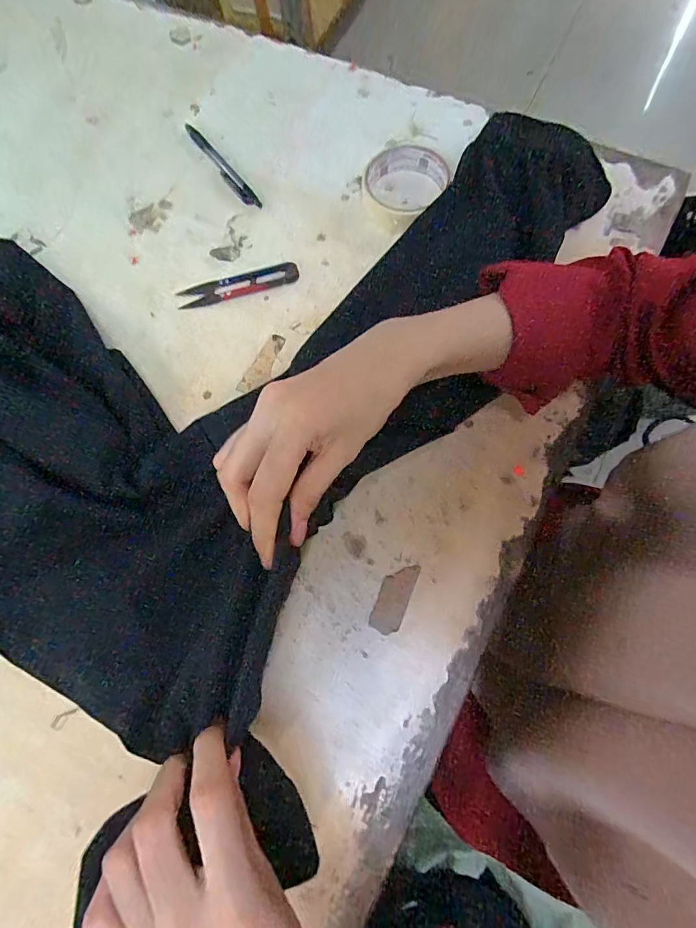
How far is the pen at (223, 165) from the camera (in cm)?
48.6
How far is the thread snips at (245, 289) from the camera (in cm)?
44.3
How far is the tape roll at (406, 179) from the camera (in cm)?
45.3
